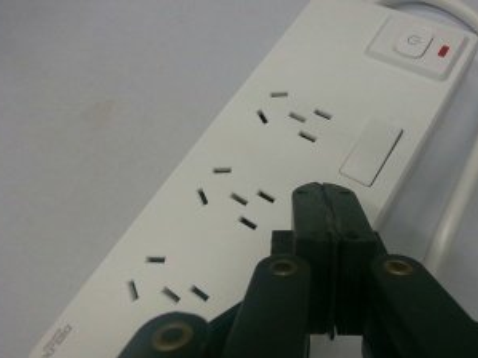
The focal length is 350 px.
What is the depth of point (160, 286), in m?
0.131
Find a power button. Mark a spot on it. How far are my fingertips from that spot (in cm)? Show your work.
Where the fingertips would meet: pixel (317, 211), depth ≈ 11.2 cm
Power button: pixel (414, 40), depth ≈ 15.6 cm
Ahead = object depth - fingertip depth = 15.6 - 11.2 = 4.4 cm
Right of the fingertips ≈ 4.7 cm
Down from the fingertips ≈ -7.5 cm
Straight-line distance = √(ahead² + right² + down²) = √(4.4² + 4.7² + (-7.5)²) = 9.9 cm
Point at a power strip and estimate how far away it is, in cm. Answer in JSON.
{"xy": [326, 119], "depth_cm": 15.0}
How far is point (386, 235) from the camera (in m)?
0.151
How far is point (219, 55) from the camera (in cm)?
21.0
